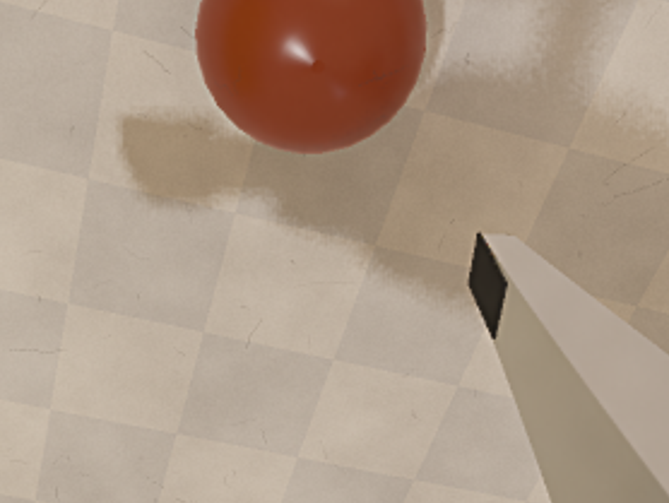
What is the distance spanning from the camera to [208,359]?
0.256m

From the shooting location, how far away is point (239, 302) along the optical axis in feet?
0.807

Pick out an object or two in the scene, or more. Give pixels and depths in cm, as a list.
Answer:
- ball (311, 34): 15.1 cm

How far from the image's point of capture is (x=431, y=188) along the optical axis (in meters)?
0.232

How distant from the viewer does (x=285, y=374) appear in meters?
0.262

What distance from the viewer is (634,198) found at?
24.1 cm

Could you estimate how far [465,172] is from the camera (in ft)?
0.757
